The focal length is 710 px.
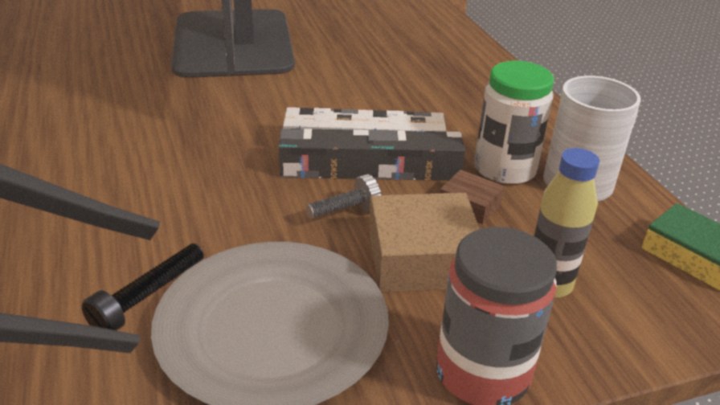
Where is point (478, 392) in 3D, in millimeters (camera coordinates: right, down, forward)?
(87, 140, 521)

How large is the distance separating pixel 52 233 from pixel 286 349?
0.28m

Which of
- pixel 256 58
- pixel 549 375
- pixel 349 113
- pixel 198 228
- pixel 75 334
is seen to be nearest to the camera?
pixel 75 334

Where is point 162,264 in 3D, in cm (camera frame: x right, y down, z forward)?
(-11.0, 3.5, 39.3)

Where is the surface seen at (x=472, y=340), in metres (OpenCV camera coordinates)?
(0.079, 0.097, 0.495)

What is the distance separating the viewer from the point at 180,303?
23.47 inches

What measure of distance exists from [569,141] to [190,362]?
433 millimetres

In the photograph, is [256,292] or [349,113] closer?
[256,292]

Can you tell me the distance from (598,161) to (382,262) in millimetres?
197

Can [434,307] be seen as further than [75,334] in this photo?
Yes

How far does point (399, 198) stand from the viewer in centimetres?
67.4

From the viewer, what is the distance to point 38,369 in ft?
1.81

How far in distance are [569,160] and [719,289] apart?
0.21 metres

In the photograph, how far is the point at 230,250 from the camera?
2.130 ft

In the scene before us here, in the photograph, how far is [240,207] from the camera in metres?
0.73

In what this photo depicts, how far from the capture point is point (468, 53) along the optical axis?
1053 millimetres

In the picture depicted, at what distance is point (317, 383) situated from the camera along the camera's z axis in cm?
53.3

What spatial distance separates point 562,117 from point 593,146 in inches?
1.69

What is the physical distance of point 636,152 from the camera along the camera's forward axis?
6.690 ft

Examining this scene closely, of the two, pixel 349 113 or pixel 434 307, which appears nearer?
pixel 434 307

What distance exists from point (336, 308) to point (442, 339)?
0.370 ft

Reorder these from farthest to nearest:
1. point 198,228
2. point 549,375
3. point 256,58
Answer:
point 256,58
point 198,228
point 549,375

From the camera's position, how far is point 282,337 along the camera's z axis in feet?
1.90
